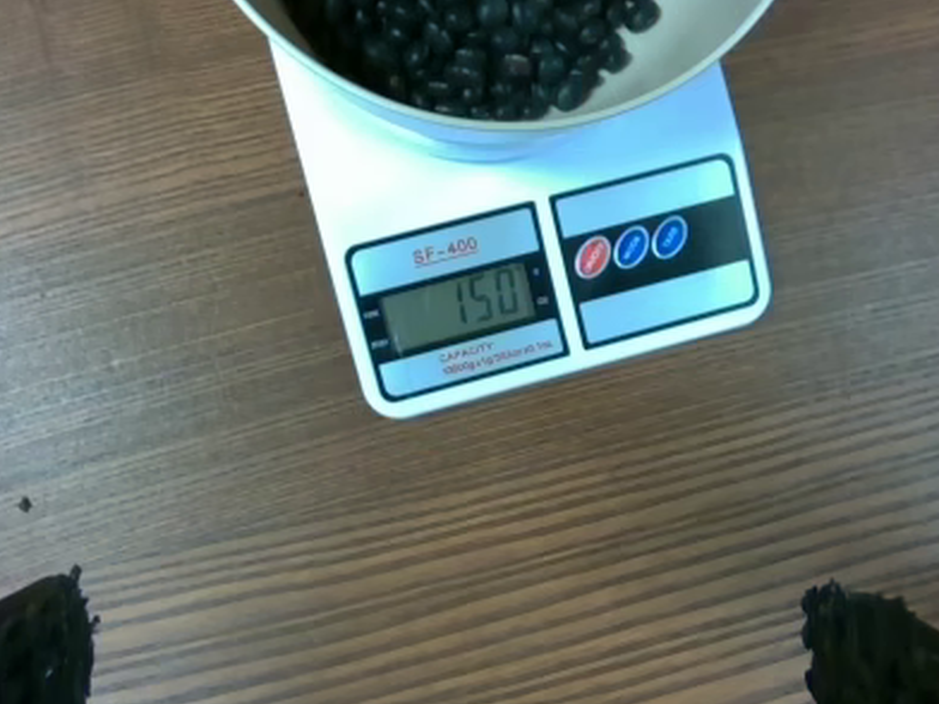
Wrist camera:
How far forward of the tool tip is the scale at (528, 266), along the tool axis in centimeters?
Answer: 18.6 cm.
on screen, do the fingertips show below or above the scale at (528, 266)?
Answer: Below.
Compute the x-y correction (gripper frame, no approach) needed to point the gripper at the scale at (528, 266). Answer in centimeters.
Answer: 2.0 cm right and 2.1 cm down.
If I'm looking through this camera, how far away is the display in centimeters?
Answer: 27.1 cm.
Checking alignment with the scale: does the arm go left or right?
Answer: Right.
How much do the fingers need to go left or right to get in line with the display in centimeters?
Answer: 0.9 cm left.
